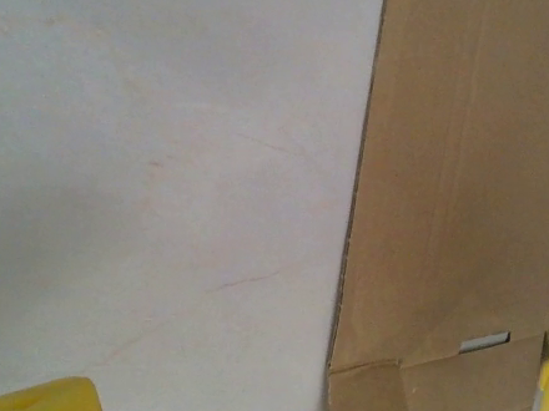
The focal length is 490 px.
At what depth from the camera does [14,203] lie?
0.395 feet

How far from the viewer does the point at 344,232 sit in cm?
18.9

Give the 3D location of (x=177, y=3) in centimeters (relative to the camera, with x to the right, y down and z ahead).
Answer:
(-2.6, -5.5, 13.7)

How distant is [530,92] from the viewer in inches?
10.21

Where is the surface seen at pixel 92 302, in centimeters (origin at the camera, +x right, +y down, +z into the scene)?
(-4.9, 2.6, 13.5)

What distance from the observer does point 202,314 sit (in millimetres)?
156

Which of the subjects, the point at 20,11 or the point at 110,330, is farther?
the point at 110,330

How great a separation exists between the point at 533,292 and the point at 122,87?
277mm

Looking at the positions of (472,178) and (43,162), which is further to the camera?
(472,178)

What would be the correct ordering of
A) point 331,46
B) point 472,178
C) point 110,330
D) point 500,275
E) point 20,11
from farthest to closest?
point 500,275, point 472,178, point 331,46, point 110,330, point 20,11

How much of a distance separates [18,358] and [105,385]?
0.083 feet

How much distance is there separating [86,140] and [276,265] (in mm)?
74

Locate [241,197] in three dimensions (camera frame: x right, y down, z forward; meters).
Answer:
(-0.010, -0.002, 0.158)

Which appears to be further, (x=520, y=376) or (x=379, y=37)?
(x=520, y=376)

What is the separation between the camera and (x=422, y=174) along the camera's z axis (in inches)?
8.33

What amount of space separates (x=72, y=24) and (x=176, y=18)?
0.03 metres

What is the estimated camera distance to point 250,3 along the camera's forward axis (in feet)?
0.49

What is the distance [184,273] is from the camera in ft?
0.49

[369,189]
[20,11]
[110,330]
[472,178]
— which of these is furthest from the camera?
[472,178]

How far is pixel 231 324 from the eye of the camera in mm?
163

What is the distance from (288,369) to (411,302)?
0.07 meters

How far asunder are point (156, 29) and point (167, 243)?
0.06 m

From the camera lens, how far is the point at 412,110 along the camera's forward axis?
0.20 metres
